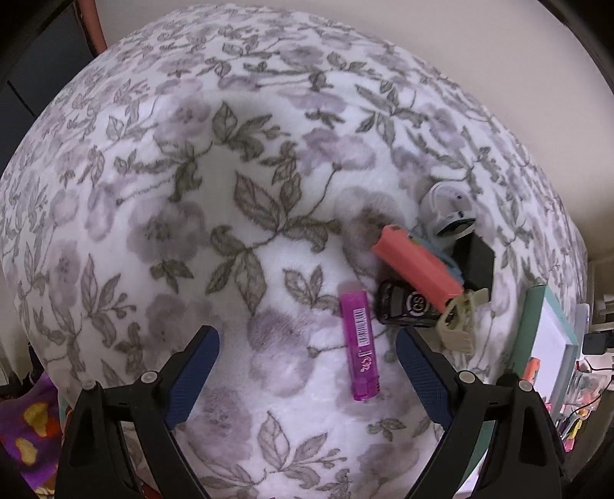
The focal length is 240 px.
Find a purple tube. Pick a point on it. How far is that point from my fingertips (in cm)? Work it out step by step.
Where the fingertips would meet: at (305, 325), depth ≈ 13.1 cm
Purple tube: at (361, 346), depth ≈ 15.2 cm
Ahead = object depth - fingertip depth = 15.2 - 13.1 = 2.1 cm
Right of the fingertips ≈ 3.8 cm
Down from the fingertips ≈ 2.2 cm
Straight-line distance = √(ahead² + right² + down²) = √(2.1² + 3.8² + 2.2²) = 4.9 cm
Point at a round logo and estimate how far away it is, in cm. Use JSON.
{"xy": [418, 304], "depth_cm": 14.7}
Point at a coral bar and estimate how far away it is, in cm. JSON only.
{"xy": [416, 262], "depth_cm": 13.7}
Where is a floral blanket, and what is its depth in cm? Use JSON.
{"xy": [230, 192], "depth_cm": 17.1}
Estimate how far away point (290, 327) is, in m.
0.16
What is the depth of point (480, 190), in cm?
20.9
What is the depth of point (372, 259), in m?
0.17
